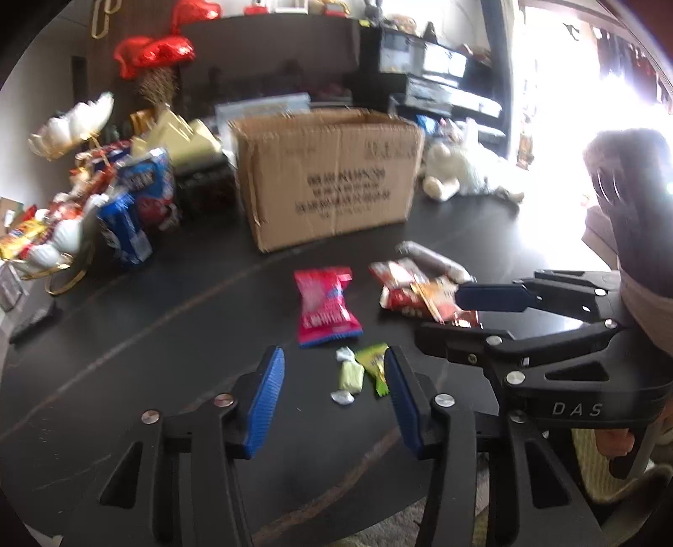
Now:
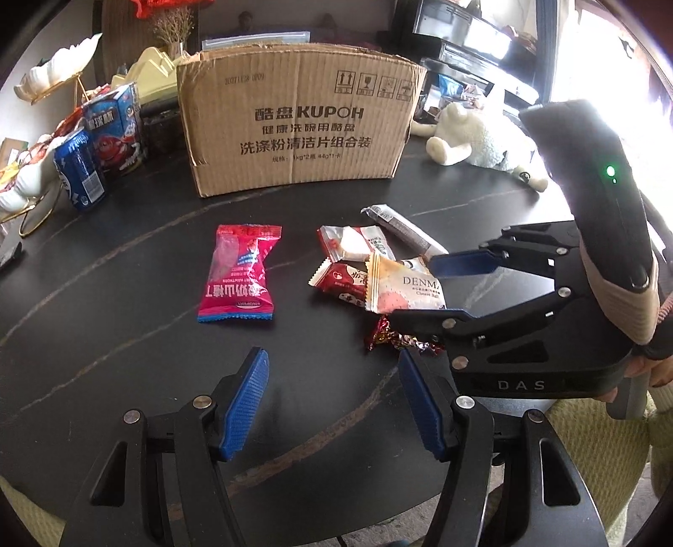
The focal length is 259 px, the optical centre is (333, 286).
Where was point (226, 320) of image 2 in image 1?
[326, 343]
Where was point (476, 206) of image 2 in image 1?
[472, 230]
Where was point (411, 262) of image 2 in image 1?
[440, 279]
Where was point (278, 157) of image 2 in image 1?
[324, 214]
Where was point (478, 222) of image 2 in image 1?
[476, 241]
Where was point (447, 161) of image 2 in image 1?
[442, 196]
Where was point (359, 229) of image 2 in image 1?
[397, 263]
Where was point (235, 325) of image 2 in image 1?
[332, 344]
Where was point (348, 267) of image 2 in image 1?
[404, 291]
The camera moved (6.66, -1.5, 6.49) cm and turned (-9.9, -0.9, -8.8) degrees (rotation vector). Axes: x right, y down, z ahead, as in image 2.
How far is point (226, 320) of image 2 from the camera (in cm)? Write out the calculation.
Match in image 1: (326, 343)
Lens distortion: too large to triangulate
Estimated depth ≈ 17.2 cm
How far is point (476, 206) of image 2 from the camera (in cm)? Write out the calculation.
Match in image 1: (472, 230)
Lens distortion: too large to triangulate
Estimated depth ≈ 30.0 cm
